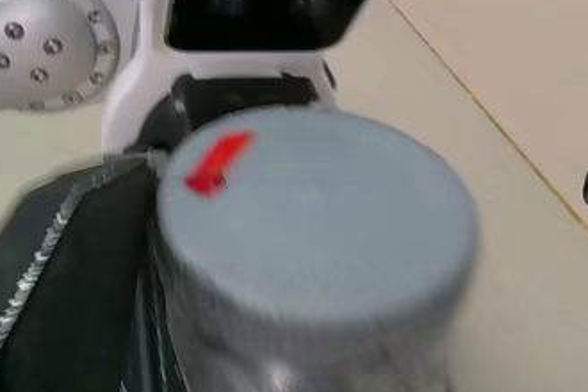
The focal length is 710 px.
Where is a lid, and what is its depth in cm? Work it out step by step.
Location: (316, 207)
Edges: (161, 228), (474, 228)
Span in pixels = 474 - 161 = 313 px
Physical span: about 4.3 cm
Distance = focal length * physical span / span in pixels = 710 * 4.3 / 313 = 9.8 cm
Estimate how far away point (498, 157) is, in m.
0.461
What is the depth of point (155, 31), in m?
0.155
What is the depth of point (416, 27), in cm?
58.1
